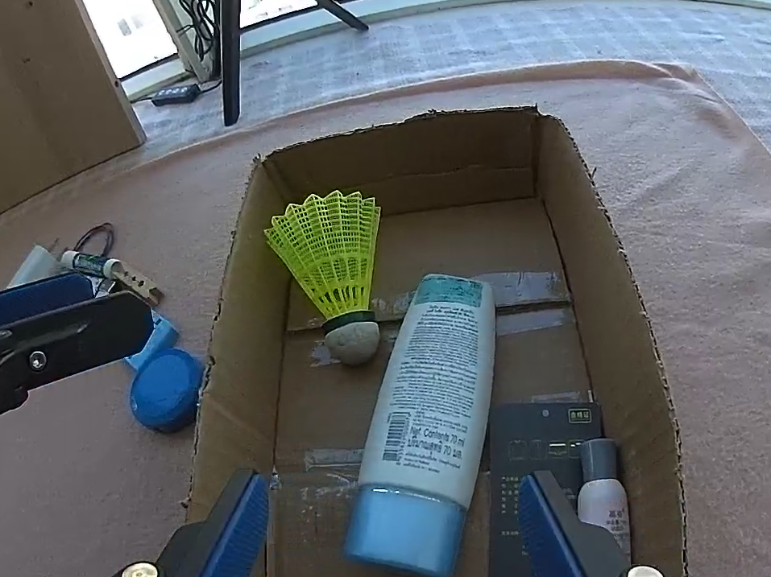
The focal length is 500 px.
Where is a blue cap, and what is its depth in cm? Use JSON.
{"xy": [404, 531], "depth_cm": 17.7}
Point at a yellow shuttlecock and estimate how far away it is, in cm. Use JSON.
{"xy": [337, 259], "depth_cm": 24.0}
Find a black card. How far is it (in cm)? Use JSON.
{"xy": [542, 444], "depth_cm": 20.8}
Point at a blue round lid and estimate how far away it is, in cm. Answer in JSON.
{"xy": [163, 392], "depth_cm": 26.2}
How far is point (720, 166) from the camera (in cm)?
27.7
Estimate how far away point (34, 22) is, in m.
0.317
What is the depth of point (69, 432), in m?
0.280
